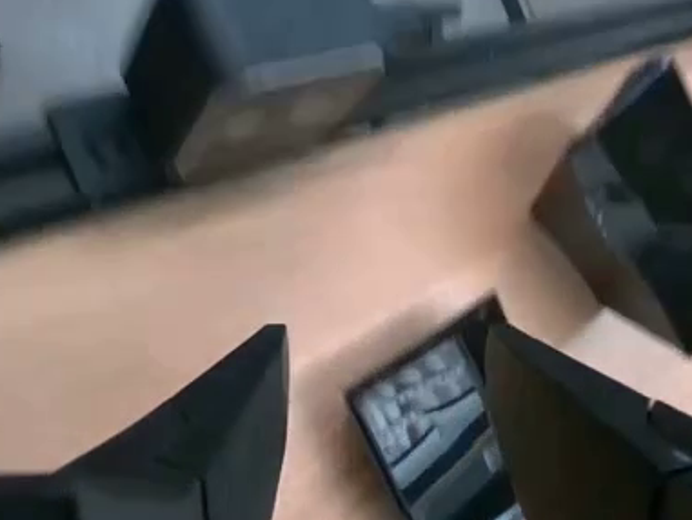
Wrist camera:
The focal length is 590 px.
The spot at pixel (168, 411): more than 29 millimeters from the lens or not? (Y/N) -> Y
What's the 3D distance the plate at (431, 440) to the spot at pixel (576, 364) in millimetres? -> 95
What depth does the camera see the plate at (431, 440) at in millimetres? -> 175
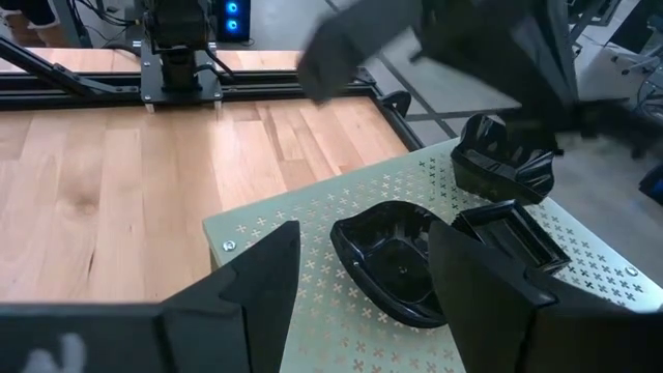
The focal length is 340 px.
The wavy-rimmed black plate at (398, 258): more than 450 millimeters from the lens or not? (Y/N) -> N
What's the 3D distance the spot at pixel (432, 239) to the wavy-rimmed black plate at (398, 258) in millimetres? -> 147
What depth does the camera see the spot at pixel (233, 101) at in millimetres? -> 604
